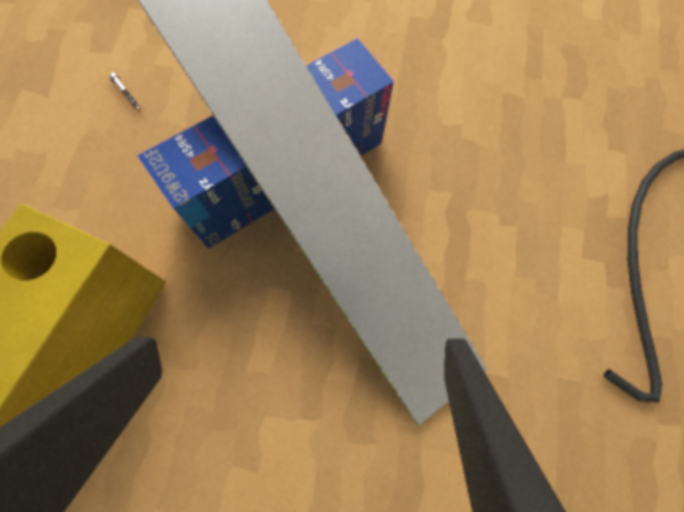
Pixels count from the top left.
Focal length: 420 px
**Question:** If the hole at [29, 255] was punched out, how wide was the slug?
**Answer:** 0.9 inches

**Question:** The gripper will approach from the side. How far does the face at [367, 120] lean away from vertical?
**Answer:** 0 degrees

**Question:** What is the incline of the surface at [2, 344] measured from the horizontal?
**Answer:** 0 degrees

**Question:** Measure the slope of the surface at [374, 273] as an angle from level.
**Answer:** 21 degrees

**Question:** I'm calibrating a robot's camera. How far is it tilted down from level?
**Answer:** 72 degrees

